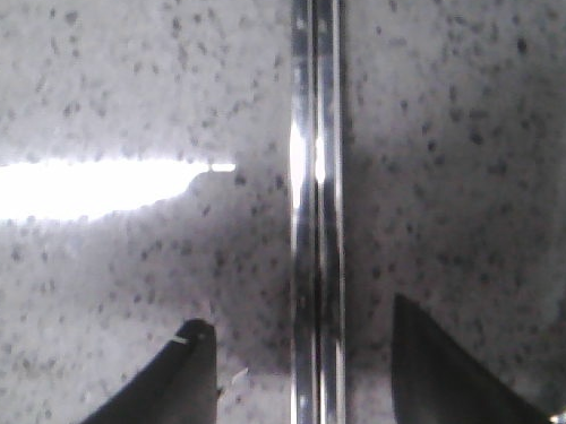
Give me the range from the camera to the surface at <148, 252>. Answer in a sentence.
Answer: The scene depth at the surface at <148, 252> is 13.2 cm.
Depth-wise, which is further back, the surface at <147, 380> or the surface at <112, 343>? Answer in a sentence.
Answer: Out of the surface at <147, 380> and the surface at <112, 343>, the one further from the camera is the surface at <112, 343>.
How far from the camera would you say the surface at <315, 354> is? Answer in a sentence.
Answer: Seen from the camera, the surface at <315, 354> lies at a depth of 13.8 cm.
